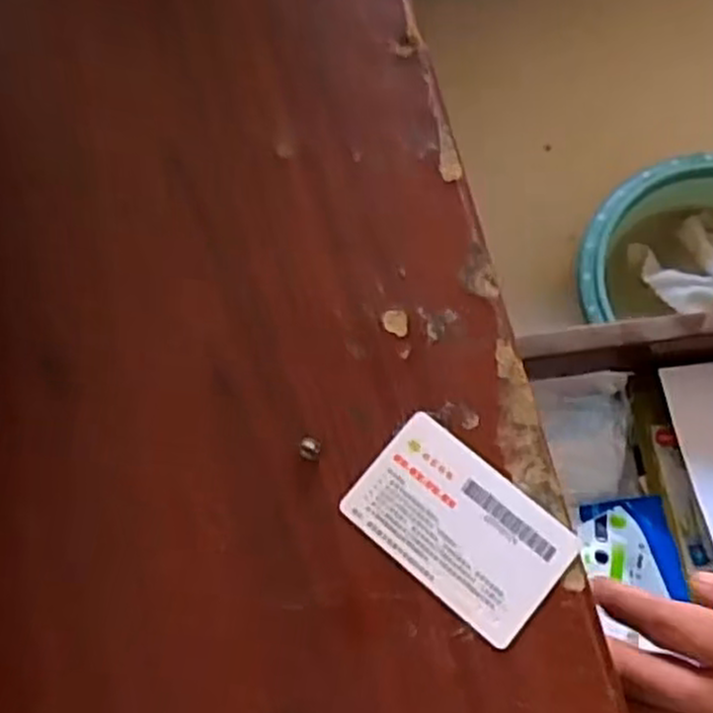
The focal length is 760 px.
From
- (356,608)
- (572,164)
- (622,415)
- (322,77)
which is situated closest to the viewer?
(356,608)

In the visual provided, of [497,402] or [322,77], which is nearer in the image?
[497,402]

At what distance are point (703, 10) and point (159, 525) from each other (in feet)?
4.743

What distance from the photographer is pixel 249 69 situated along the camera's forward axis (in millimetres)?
368

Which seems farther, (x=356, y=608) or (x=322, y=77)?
(x=322, y=77)

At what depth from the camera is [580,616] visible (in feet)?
0.986

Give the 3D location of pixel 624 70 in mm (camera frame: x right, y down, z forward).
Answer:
(514, -548, 1454)

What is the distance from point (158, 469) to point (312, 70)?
0.202 metres

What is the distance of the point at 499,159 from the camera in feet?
5.207

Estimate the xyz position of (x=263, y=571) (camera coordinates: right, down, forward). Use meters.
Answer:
(-0.038, 0.087, 0.308)

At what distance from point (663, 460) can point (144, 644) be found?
0.356 metres

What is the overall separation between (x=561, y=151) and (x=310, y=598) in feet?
4.720

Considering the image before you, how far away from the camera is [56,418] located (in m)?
0.329

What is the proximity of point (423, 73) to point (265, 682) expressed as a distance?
28.0 cm

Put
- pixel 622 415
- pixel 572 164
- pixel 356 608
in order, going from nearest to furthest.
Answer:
pixel 356 608, pixel 622 415, pixel 572 164

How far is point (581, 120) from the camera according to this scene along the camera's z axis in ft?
5.013

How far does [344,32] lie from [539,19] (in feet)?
3.813

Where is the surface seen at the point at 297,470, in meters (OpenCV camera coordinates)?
(-0.025, 0.048, 0.318)

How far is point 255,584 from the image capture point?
306 millimetres

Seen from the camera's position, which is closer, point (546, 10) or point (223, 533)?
point (223, 533)

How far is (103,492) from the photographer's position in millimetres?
317

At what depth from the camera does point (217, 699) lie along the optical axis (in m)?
0.294

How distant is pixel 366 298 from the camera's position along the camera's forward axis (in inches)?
13.15
